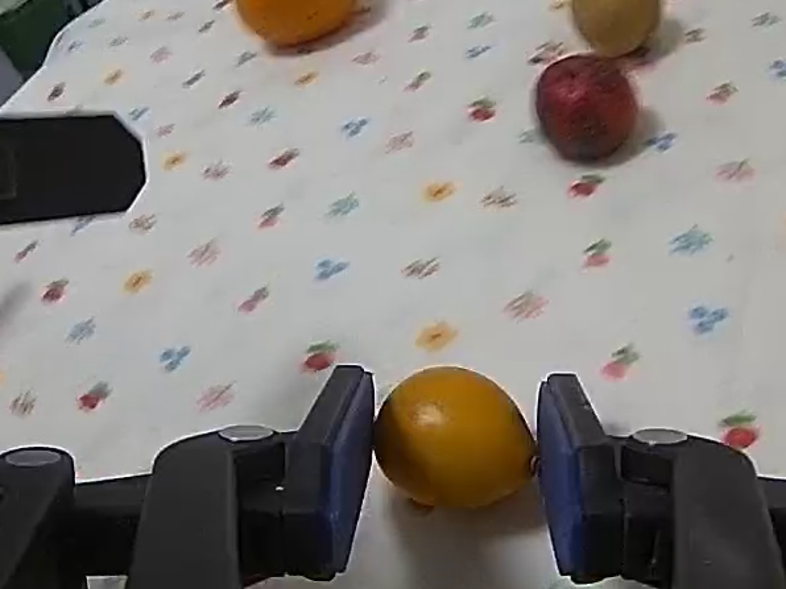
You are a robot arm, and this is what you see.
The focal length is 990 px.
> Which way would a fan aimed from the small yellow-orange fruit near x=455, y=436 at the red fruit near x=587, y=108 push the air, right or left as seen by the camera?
right
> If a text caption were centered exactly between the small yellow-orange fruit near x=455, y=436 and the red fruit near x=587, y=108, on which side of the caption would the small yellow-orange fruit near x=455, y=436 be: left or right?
left
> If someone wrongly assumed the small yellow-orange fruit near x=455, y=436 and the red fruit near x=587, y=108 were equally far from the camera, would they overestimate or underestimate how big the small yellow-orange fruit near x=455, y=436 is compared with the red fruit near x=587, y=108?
overestimate
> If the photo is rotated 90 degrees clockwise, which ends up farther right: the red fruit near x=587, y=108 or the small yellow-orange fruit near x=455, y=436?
the red fruit
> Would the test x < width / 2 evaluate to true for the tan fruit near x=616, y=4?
no
